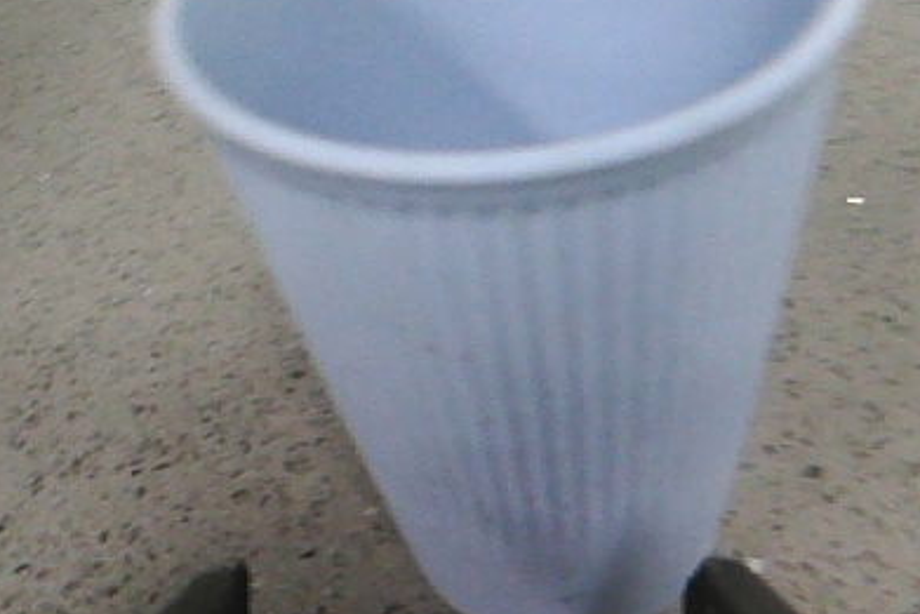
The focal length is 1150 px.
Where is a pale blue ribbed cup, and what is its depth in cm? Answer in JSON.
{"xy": [504, 71], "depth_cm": 17.9}
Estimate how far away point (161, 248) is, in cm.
28.3
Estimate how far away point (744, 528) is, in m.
0.205
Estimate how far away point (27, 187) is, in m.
0.308
